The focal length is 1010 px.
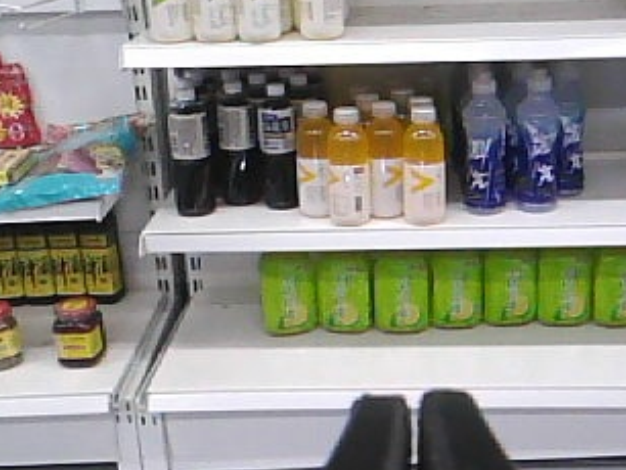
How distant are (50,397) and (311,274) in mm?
477

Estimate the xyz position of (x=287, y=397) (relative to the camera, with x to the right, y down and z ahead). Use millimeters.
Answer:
(-42, 268, 1681)

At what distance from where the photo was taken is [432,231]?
1.611 metres

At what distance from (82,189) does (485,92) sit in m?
0.660

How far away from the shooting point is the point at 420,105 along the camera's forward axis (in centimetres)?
160.7

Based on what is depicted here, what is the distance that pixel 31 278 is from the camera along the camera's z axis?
1.973m

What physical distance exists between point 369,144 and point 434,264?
28.7cm

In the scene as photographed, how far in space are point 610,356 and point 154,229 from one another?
79.5 cm

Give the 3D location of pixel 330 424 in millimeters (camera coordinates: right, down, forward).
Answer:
(29, 314, 1688)

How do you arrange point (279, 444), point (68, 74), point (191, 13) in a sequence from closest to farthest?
1. point (191, 13)
2. point (279, 444)
3. point (68, 74)

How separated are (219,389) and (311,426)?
0.165 m

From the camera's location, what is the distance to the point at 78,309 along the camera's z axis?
178.9cm

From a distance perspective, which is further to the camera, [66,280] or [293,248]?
[66,280]

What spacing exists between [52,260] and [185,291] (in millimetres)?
250

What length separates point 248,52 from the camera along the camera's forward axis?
5.019 feet

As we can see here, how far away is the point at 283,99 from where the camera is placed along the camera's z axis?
1.675m

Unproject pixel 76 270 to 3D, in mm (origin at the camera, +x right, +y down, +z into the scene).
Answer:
(-443, 67, 1961)

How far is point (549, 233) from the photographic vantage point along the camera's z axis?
1.594 metres

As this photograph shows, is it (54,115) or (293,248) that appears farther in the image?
(54,115)

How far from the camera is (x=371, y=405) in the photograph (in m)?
0.112

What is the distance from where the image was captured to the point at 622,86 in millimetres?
1822

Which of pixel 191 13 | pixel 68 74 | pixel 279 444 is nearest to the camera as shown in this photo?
pixel 191 13
